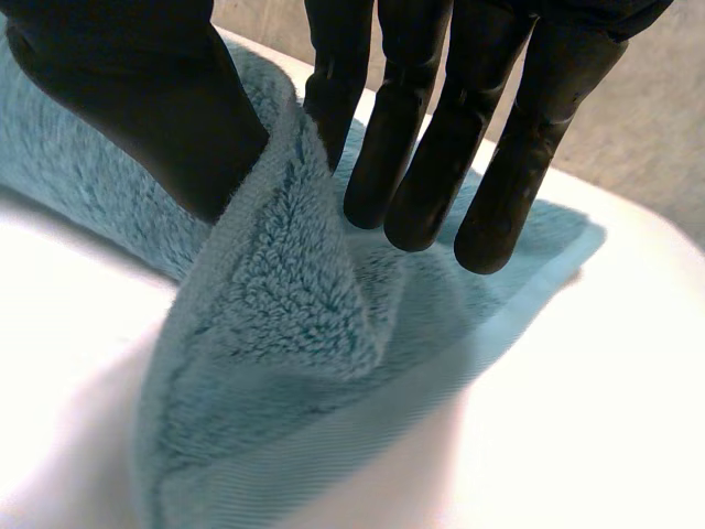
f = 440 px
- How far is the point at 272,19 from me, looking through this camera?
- 64.8 cm
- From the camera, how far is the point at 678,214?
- 60.6 cm
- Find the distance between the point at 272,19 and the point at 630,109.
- 52.1 cm
